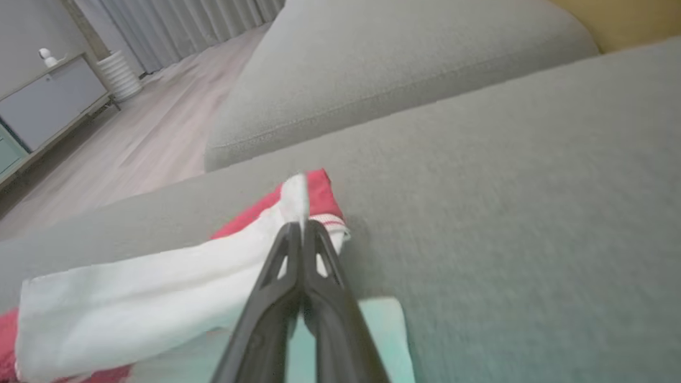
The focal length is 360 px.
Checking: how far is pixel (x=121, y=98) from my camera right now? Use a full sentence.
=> In this image, the depth of pixel (x=121, y=98) is roughly 285.2 centimeters.
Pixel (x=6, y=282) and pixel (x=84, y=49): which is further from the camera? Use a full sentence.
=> Of pixel (x=6, y=282) and pixel (x=84, y=49), the more remote from the camera is pixel (x=84, y=49).
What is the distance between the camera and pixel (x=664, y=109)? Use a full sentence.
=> The distance from the camera to pixel (x=664, y=109) is 21.7 centimeters.
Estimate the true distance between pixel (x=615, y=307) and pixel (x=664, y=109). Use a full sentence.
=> Going straight from pixel (x=615, y=307) to pixel (x=664, y=109) covers 14.6 centimeters.
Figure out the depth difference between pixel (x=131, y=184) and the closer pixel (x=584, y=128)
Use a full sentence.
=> The depth gap between pixel (x=584, y=128) and the farther pixel (x=131, y=184) is 117.3 centimeters.
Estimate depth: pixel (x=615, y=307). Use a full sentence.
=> The z-distance from the camera to pixel (x=615, y=307) is 13.6 centimeters.
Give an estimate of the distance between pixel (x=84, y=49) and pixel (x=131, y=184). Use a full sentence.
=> A straight line from pixel (x=84, y=49) to pixel (x=131, y=184) would be 190.2 centimeters long.
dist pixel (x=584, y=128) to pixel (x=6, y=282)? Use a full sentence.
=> The direct distance between pixel (x=584, y=128) and pixel (x=6, y=282) works out to 49.7 centimeters.
